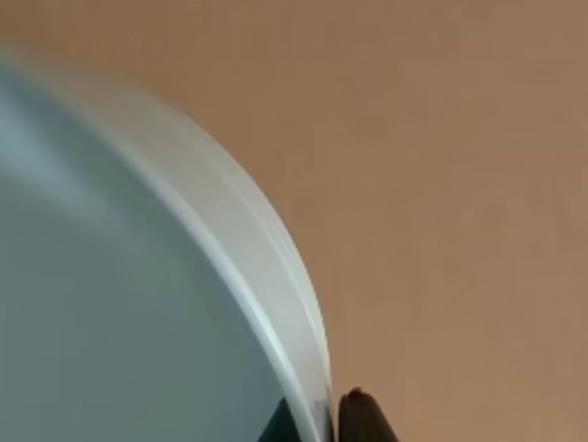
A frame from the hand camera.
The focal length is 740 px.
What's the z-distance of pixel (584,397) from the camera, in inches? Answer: That's 13.6 in.
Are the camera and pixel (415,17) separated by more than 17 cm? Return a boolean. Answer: true
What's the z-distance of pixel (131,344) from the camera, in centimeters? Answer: Estimated at 12.8 cm.
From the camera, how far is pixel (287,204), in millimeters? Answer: Depth: 320 mm.
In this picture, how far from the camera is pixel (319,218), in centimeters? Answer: 32.0 cm.
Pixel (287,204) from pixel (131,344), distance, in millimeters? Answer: Somewhere around 195 mm.
